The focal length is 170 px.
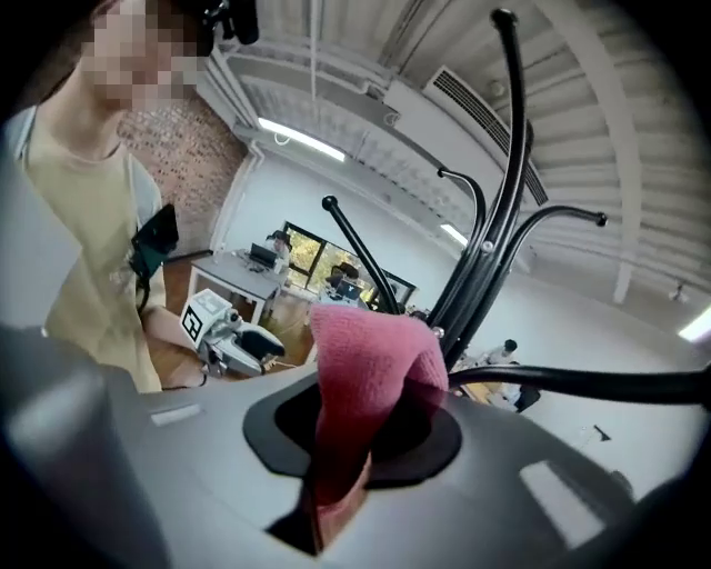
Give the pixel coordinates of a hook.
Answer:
(589, 383)

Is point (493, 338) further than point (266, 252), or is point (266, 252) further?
point (493, 338)

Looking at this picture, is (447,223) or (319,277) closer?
(447,223)

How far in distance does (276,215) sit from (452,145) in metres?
3.21

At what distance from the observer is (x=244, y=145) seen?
7.990 ft

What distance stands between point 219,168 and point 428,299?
5.41 m

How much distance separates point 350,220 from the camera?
11.105ft

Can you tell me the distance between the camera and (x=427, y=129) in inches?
41.06

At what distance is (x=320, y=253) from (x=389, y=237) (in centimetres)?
156.2

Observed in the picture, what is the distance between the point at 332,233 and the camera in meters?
3.43

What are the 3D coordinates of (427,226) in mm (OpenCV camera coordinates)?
(1348, -1026, 2971)

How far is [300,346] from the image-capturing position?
2216mm

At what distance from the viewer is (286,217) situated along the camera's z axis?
10.428 ft

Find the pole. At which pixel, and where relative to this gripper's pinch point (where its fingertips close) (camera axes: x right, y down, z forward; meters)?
[489,261], offset (0.129, -0.070, 0.024)

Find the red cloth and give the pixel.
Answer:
(372,383)

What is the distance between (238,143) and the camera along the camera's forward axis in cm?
224.9

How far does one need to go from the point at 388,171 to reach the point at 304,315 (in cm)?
306.3

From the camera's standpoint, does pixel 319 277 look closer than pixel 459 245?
No

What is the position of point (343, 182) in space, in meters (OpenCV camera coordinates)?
(-0.207, -1.647, 2.607)

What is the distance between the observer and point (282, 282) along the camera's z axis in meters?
1.92
